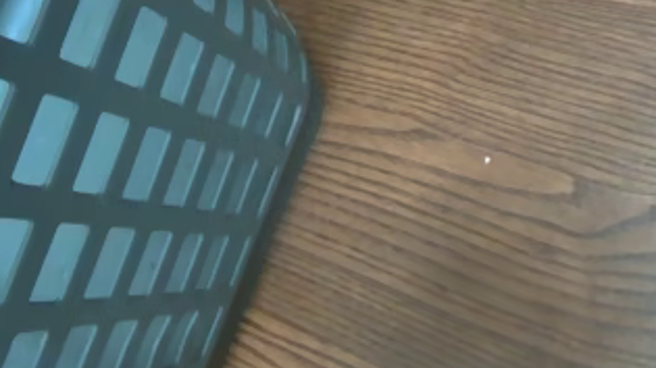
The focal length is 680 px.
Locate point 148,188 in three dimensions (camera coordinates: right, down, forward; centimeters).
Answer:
(-6.2, 0.1, 24.6)

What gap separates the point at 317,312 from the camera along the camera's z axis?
1.181ft

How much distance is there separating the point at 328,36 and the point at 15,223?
22.4 cm

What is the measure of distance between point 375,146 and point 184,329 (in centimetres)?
13.4

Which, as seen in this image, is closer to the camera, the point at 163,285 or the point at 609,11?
the point at 163,285

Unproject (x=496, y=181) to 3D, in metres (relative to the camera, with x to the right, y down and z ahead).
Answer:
(0.084, -0.001, 0.329)

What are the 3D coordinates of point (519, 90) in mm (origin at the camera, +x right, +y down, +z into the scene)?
(96, -47, 331)

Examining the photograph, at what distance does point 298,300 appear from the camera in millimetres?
365

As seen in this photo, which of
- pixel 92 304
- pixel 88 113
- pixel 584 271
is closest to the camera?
pixel 88 113

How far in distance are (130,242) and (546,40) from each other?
217mm

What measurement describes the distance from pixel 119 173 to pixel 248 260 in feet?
0.41

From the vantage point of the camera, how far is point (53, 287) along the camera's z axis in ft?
0.72

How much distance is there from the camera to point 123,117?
223 millimetres

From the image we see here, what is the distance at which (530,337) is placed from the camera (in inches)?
12.26

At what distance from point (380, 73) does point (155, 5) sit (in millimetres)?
168

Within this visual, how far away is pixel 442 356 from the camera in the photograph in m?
0.33

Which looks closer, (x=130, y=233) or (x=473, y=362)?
(x=130, y=233)

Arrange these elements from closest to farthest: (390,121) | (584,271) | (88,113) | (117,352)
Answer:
(88,113) < (117,352) < (584,271) < (390,121)

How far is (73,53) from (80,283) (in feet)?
0.26

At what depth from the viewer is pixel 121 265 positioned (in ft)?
0.81

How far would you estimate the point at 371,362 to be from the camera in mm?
343

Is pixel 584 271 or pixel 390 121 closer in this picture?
pixel 584 271

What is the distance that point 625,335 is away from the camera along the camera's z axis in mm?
293
